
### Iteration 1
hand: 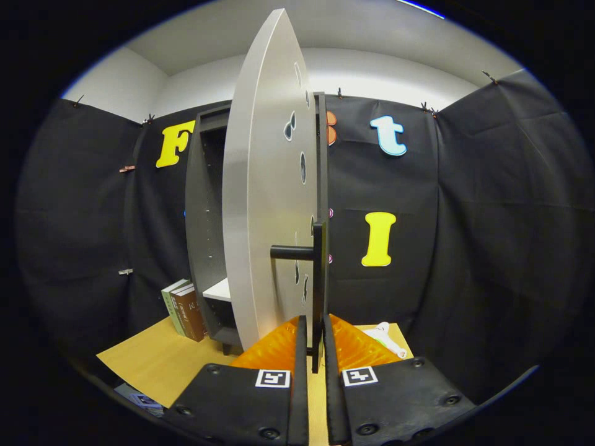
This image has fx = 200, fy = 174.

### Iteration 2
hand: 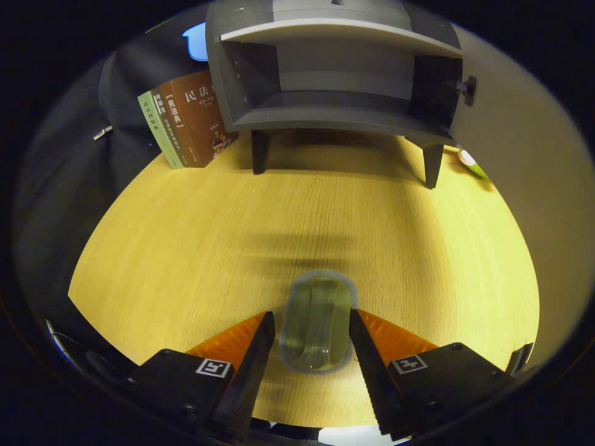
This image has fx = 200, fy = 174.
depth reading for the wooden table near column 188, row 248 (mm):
237
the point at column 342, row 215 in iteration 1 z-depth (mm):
852
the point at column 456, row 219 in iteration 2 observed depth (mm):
224
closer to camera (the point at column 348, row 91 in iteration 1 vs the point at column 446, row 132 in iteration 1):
point at column 446, row 132 in iteration 1
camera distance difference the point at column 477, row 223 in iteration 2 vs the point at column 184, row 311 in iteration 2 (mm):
32
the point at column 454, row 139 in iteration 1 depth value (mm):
654
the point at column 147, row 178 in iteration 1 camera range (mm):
846
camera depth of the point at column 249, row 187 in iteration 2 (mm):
295
